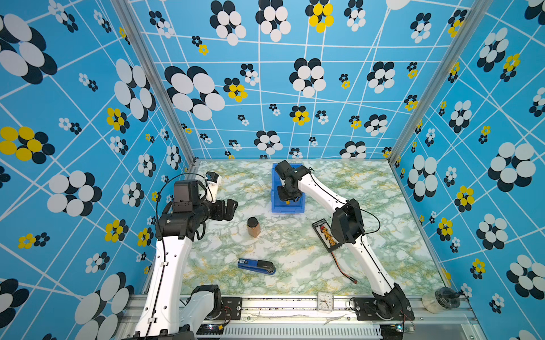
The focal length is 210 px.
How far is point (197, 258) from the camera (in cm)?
86.9
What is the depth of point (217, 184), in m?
0.652
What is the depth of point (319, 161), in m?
1.223
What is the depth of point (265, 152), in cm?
123.9
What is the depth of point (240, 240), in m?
0.922
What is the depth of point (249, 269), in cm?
83.6
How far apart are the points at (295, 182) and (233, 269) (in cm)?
43.7
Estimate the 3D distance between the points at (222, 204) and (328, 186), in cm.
64.4
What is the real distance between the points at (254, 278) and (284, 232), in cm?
22.9
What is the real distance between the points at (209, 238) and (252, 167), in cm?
45.2
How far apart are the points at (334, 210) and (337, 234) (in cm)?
8.5
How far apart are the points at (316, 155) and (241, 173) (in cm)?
45.2
